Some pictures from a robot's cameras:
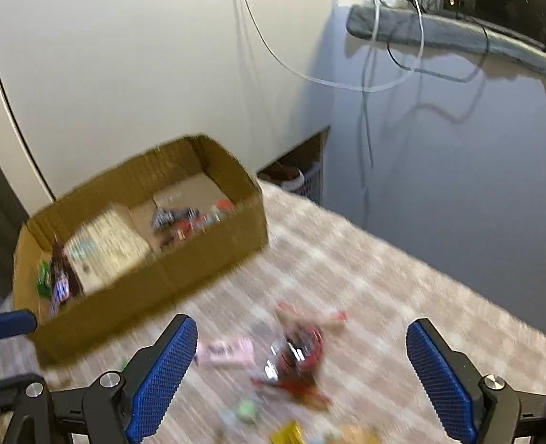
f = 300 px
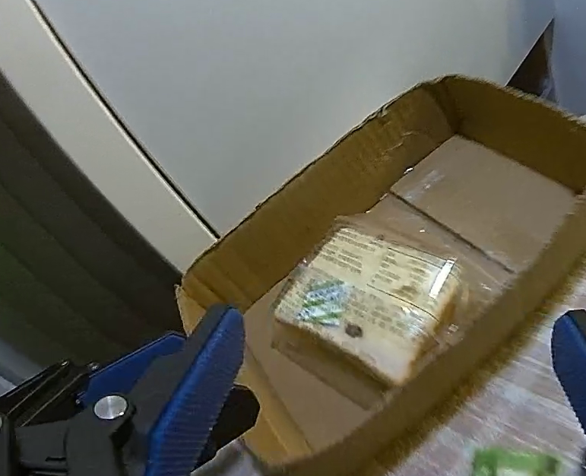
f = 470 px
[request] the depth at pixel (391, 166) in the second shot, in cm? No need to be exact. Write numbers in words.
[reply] Thirty-six centimetres.
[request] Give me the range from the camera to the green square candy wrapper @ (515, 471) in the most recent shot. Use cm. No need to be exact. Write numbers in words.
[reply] Twenty centimetres.
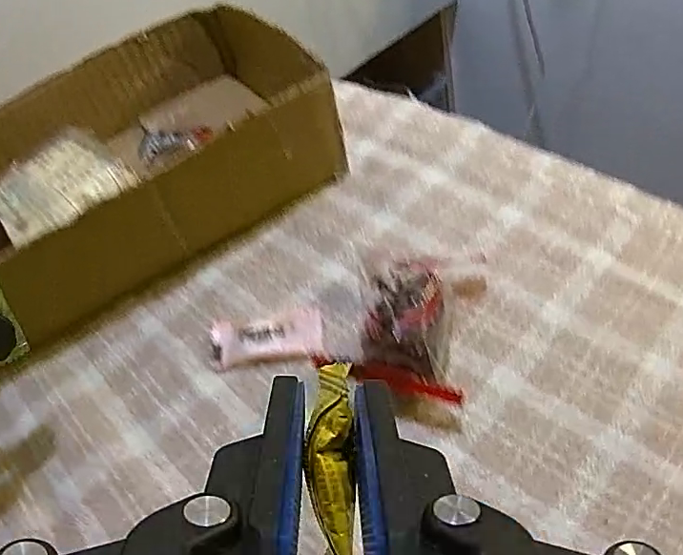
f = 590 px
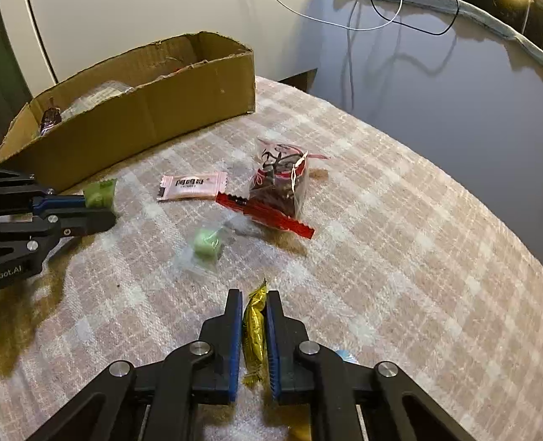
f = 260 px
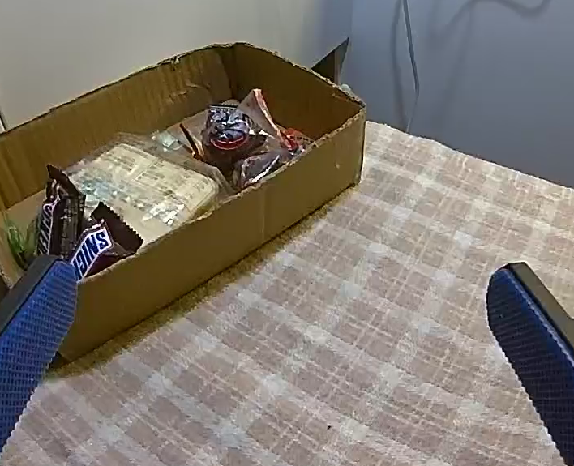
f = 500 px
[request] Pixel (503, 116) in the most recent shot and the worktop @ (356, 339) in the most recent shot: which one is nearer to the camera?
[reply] The worktop @ (356, 339) in the most recent shot.
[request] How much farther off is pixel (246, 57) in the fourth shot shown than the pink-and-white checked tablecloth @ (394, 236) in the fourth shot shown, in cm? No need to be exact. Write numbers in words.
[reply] Four centimetres.
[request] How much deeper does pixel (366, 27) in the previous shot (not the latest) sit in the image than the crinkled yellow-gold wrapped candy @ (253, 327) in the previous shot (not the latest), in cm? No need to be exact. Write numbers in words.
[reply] Thirty-six centimetres.
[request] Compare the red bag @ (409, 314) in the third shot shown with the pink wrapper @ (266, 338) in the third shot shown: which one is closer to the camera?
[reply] The red bag.
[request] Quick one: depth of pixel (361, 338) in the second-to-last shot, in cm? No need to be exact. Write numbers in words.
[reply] Twelve centimetres.
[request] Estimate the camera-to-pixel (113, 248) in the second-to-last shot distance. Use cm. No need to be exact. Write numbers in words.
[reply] Fourteen centimetres.
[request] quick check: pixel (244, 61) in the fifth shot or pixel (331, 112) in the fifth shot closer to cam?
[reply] Pixel (331, 112) in the fifth shot.
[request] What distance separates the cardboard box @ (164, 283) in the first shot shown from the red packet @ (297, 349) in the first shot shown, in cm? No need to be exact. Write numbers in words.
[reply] Twelve centimetres.
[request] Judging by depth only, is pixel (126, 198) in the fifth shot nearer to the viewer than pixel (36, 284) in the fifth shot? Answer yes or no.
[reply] No.
